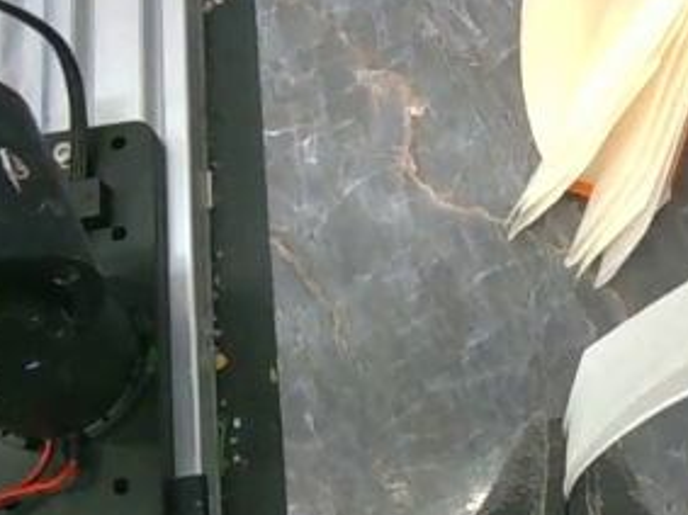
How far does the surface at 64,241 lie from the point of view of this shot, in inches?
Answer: 12.5 in.
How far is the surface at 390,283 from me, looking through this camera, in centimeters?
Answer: 41.7 cm.
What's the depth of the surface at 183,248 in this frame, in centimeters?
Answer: 44.1 cm.
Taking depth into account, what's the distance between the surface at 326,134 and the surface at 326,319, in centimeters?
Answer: 8.1 cm.
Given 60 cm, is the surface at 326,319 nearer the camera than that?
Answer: Yes.
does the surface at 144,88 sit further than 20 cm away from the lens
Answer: Yes.
